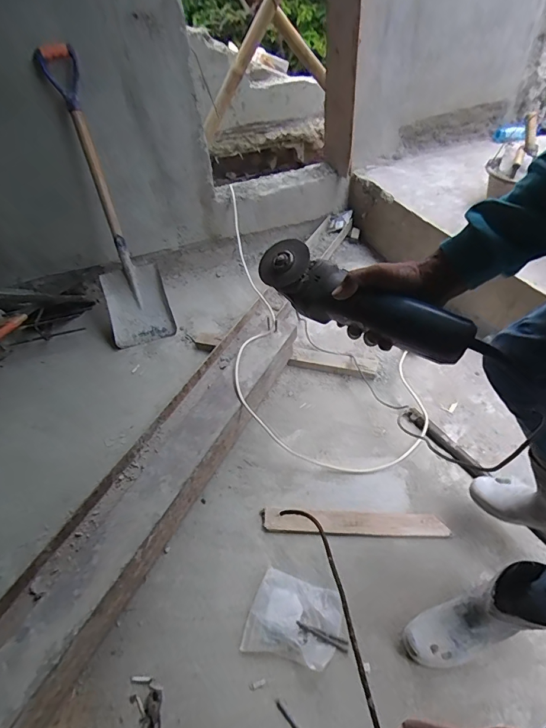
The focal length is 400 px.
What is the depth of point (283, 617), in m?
0.887
